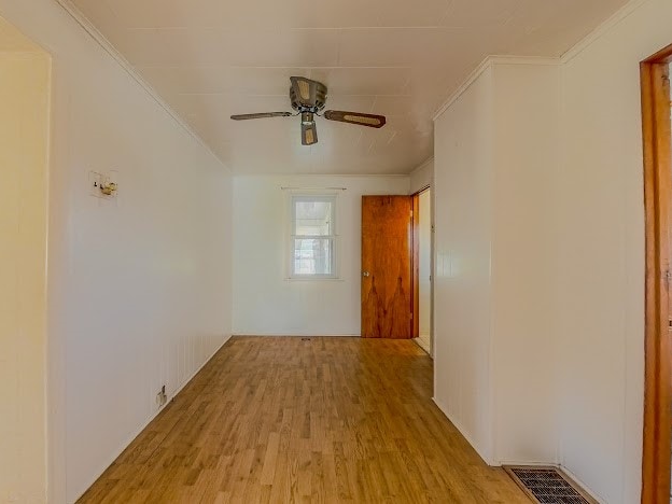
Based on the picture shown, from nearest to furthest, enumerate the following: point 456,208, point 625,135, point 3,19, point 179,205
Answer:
point 3,19
point 625,135
point 456,208
point 179,205

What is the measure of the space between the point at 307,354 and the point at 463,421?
7.89 feet

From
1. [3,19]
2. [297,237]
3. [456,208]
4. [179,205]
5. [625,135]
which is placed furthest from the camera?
[297,237]

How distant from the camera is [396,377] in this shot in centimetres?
381

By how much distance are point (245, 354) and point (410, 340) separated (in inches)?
93.4

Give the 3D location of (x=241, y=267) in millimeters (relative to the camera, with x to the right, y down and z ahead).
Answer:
(-1450, 239, 5732)

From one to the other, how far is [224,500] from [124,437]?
909mm

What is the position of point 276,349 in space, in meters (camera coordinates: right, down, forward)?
(-0.79, 1.28, 4.90)

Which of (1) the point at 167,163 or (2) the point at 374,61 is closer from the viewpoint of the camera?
(2) the point at 374,61

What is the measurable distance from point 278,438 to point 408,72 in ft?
8.50

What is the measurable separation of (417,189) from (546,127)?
3.08 metres

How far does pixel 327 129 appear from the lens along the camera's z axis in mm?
3556

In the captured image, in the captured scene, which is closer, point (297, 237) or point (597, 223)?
point (597, 223)

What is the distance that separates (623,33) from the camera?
70.6 inches

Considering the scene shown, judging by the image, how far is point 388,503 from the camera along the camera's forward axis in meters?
1.87

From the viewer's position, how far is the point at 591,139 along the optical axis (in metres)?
1.98

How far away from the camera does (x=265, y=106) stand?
117 inches

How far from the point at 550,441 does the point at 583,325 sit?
0.75 metres

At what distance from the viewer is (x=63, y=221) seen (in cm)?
173

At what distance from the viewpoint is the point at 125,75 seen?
2.34 metres

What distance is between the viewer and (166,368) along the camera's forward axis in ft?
9.98

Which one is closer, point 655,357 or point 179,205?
point 655,357

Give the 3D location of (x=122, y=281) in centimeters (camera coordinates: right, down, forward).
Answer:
(-133, 18, 231)
